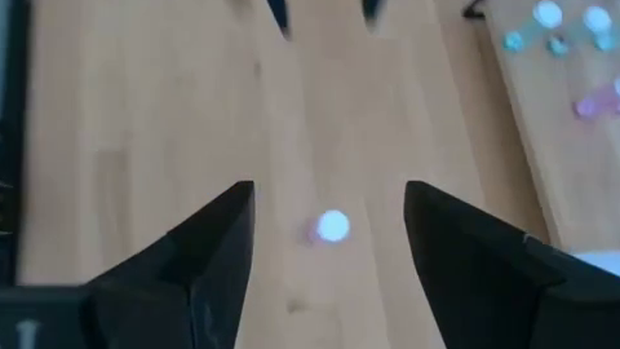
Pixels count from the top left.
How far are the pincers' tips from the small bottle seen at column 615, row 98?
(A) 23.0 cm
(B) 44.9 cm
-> (B) 44.9 cm
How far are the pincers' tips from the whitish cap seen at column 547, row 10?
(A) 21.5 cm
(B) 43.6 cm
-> (B) 43.6 cm
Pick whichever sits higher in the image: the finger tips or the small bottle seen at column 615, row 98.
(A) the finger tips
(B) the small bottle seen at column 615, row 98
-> (B) the small bottle seen at column 615, row 98
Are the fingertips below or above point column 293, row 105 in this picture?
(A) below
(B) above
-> (A) below
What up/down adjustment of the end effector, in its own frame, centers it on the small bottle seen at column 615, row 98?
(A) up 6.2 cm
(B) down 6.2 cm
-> (B) down 6.2 cm
